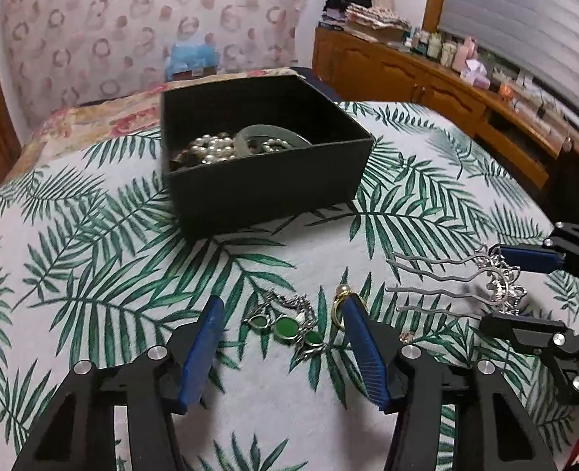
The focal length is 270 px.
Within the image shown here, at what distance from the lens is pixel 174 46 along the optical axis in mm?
1406

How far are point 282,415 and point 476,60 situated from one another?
154.9cm

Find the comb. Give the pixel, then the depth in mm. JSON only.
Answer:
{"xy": [503, 284], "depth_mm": 127}

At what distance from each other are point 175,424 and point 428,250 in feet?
0.636

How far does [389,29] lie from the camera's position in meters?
1.220

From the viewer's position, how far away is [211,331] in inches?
3.83

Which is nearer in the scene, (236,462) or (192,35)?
(236,462)

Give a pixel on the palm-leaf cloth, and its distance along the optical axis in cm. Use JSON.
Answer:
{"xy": [120, 276], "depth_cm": 14.3}

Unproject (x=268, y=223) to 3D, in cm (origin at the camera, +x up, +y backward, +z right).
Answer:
(0.8, -18.1, -1.4)

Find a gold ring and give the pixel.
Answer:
(338, 307)

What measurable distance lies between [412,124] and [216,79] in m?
1.131

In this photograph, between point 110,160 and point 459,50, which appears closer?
point 110,160

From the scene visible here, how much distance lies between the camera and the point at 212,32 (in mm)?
1452

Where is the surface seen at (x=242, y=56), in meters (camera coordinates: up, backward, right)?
(1.326, -1.653, -0.343)

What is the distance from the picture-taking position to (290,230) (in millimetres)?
179

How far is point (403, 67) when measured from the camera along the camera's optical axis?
117.8 centimetres

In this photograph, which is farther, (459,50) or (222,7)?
(222,7)

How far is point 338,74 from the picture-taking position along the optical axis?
1.693 meters

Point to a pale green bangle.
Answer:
[267, 134]

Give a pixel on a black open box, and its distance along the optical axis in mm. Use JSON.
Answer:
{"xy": [267, 193], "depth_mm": 158}

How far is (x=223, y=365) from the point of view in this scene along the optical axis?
120 millimetres

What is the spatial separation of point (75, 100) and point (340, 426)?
87.44 inches
